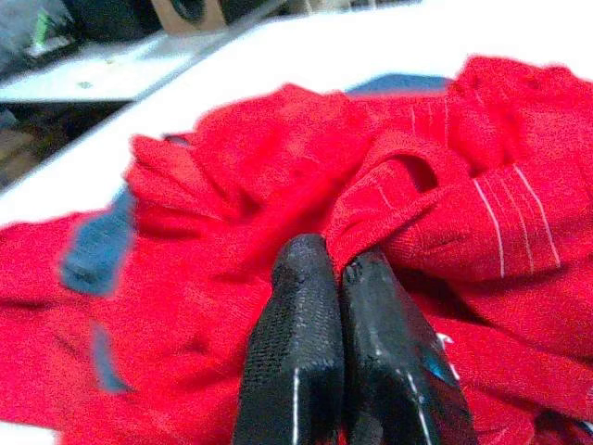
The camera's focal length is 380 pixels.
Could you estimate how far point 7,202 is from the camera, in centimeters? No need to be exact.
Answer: About 49 cm.
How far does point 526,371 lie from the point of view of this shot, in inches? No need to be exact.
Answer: It's about 4 in away.
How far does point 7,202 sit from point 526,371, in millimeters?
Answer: Looks like 589 mm.
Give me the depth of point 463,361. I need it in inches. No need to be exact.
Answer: Estimated at 4 in.
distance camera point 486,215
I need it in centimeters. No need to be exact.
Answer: It's 9 cm away.
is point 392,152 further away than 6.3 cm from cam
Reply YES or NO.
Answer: YES
